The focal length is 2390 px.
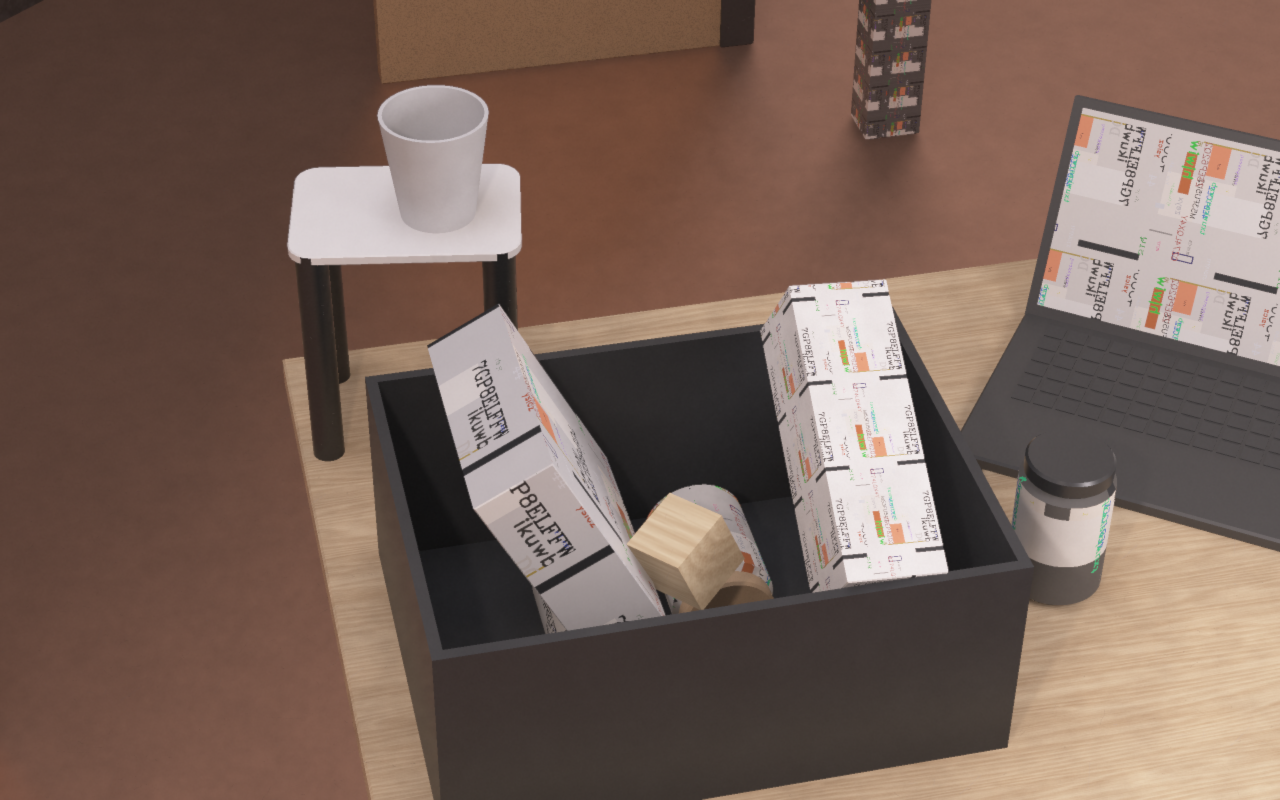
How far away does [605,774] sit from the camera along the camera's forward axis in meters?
1.597

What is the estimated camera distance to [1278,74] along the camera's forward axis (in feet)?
13.844

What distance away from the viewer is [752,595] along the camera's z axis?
1707 millimetres

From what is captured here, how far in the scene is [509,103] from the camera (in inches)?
162.21

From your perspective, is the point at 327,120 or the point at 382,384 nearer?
the point at 382,384

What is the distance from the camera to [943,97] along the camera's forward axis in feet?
13.609

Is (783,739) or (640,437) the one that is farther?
(640,437)

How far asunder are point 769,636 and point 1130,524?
43.5cm

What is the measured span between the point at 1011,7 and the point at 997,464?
2.646 m

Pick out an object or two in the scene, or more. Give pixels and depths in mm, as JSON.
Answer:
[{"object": "jar", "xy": [1065, 513], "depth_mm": 1728}, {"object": "cup", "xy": [435, 154], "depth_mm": 1766}]

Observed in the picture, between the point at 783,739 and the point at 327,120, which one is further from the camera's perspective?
the point at 327,120

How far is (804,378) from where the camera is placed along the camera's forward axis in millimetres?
1601

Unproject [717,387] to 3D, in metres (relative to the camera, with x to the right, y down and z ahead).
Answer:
(0.058, -0.009, 1.799)

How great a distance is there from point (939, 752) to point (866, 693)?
91mm

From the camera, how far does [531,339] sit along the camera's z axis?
2.049 metres

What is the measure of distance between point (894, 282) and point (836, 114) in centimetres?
202.0

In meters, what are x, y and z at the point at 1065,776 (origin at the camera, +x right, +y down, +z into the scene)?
(0.294, 0.261, 1.654)

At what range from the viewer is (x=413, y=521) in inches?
71.24
